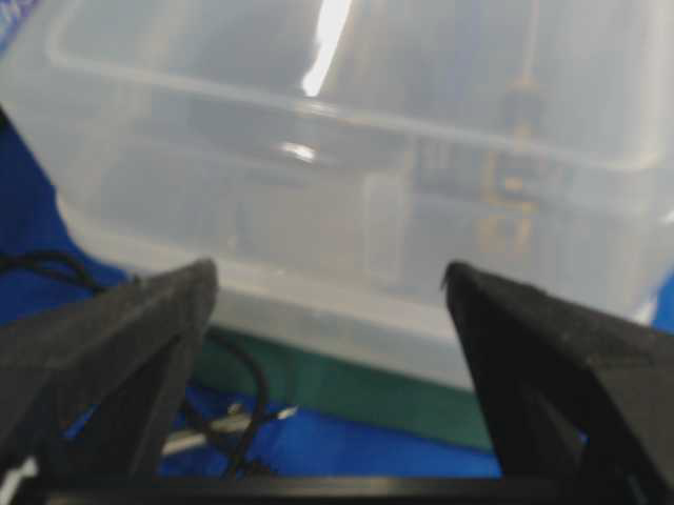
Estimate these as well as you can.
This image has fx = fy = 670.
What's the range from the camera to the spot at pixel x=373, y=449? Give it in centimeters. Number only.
25.9
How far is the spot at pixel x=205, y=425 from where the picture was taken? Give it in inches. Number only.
10.4
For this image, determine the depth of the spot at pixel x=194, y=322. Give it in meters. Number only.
0.148
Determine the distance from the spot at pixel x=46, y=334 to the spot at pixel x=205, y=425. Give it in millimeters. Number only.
168
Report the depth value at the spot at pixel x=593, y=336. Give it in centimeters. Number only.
10.4
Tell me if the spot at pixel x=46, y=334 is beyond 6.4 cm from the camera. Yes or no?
Yes.
